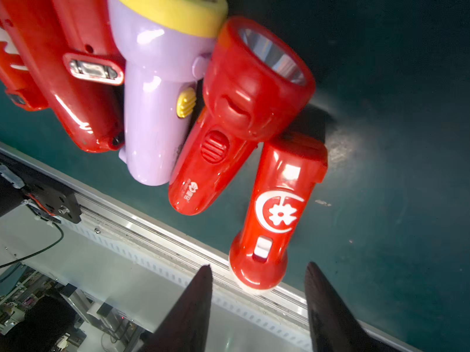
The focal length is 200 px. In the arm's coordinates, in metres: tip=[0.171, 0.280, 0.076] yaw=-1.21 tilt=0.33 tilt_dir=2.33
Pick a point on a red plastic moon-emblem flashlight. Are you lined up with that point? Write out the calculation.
Red plastic moon-emblem flashlight: pixel (279, 207)
Where the gripper would land: (276, 226)
Offset right in the image ≈ 0.001 m
Offset up in the image ≈ 0.014 m
Image right, in the arm's axes = (cos(yaw), sin(yaw)) = (cos(-1.21), sin(-1.21)) = (0.353, -0.936)
Image up, in the arm's axes = (-sin(yaw), cos(yaw)) = (0.936, 0.353)
Move = offset right × image right + offset up × image up = 0.001 × (0.353, -0.936) + 0.014 × (0.936, 0.353) = (0.013, 0.004) m
New position = tip + move = (0.171, 0.280) + (0.013, 0.004) = (0.184, 0.284) m
Length of the move = √(0.013² + 0.004²) = 0.014 m
Lined up (within 0.02 m)? 0.014 < 0.02, so yes
